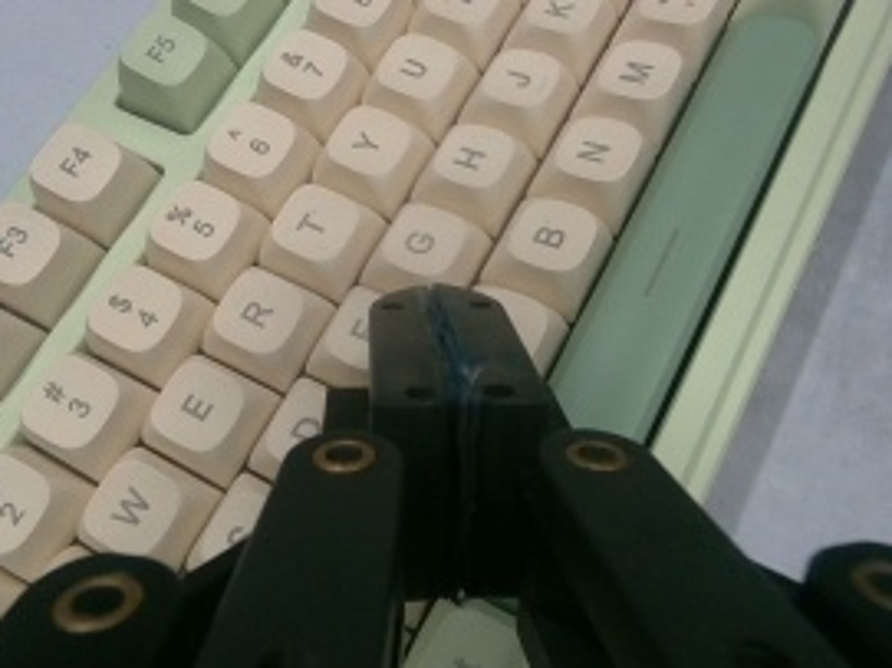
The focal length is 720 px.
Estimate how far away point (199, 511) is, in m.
0.112
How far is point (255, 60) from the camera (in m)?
0.144
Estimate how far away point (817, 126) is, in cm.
12.8
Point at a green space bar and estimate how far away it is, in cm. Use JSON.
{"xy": [686, 231], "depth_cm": 11.6}
